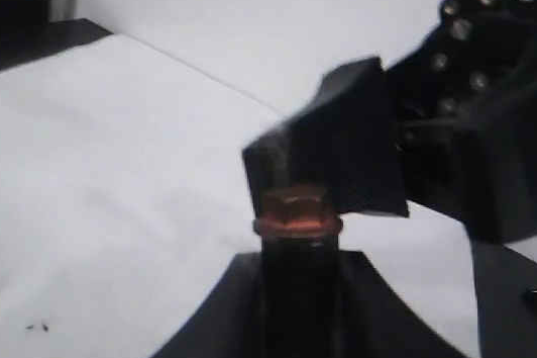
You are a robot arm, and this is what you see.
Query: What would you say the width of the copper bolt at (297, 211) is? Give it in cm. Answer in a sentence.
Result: The real-world width of the copper bolt at (297, 211) is close to 1.6 centimeters.
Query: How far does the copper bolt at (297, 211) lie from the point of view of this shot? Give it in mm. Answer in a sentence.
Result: The copper bolt at (297, 211) appears at a camera distance of 106 millimeters.
